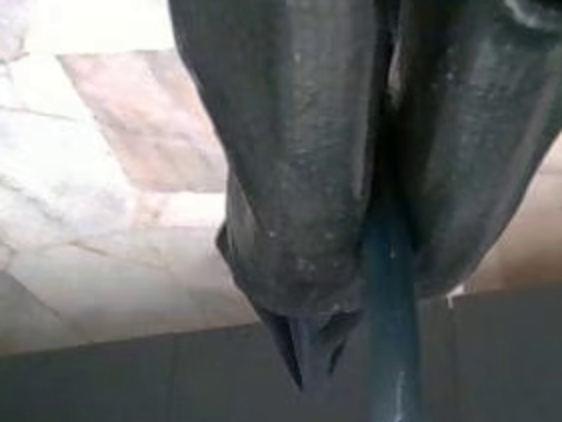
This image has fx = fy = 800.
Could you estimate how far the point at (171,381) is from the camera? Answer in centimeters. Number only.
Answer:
98.5
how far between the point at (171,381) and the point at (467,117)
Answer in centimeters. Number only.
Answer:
95.9
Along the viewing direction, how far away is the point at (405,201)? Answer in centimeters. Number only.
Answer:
7.4
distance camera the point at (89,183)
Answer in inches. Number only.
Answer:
44.7
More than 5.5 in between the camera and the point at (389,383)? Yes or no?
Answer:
no
